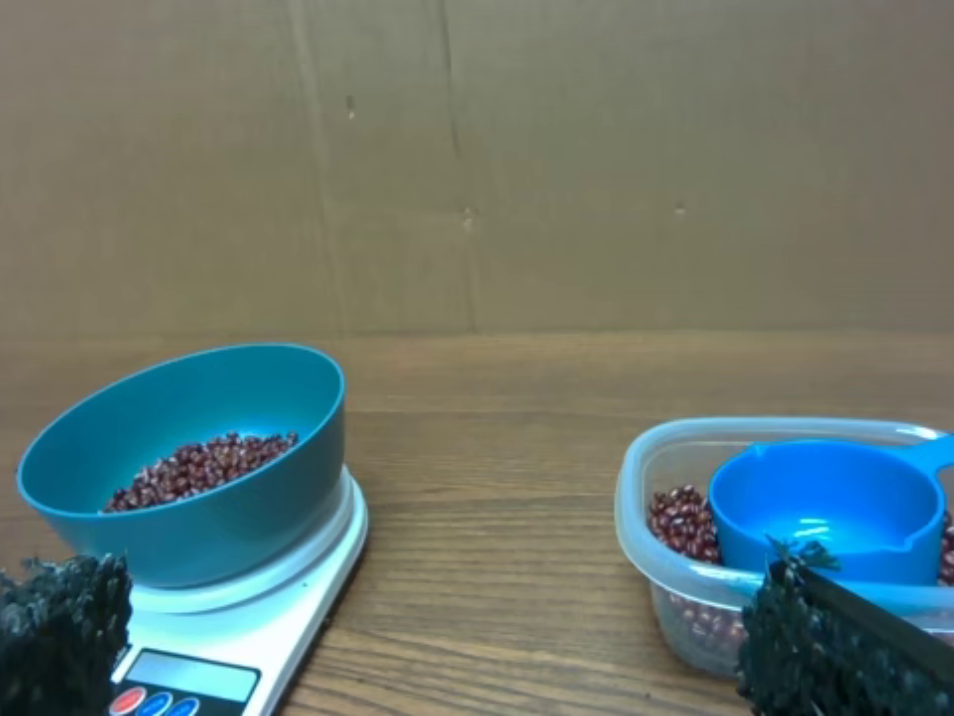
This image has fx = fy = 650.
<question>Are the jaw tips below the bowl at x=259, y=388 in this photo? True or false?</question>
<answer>True.</answer>
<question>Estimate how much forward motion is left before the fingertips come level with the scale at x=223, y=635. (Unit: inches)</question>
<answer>6.0</answer>
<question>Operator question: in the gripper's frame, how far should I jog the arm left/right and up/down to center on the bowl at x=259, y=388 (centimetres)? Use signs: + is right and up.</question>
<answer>(-12.4, -12.3)</answer>
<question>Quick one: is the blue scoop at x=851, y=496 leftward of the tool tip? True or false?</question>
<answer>False.</answer>
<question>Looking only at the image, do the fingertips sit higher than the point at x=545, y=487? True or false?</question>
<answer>False.</answer>
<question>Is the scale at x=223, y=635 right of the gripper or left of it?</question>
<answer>left</answer>
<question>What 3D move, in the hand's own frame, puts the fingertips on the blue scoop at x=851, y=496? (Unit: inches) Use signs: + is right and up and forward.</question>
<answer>(7.4, -4.4, 6.8)</answer>
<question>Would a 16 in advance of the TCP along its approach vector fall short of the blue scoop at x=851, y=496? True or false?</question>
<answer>False.</answer>
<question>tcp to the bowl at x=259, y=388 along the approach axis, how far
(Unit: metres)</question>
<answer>0.301</answer>
